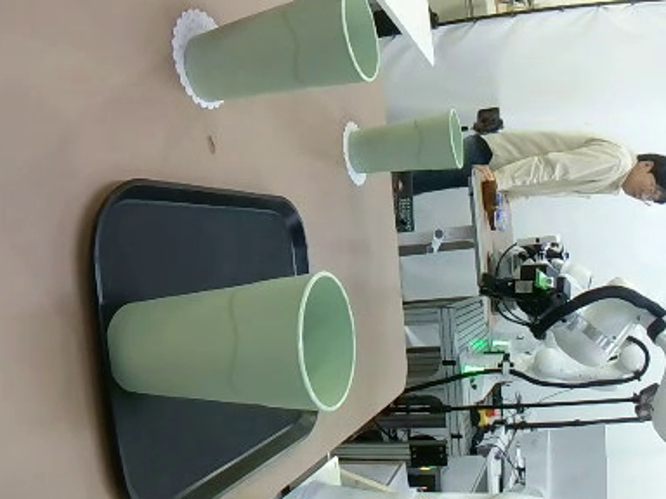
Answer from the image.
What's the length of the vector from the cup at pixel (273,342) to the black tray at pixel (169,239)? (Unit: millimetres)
193 mm
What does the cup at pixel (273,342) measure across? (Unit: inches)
2.8 in
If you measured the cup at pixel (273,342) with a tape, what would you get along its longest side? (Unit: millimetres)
170 mm
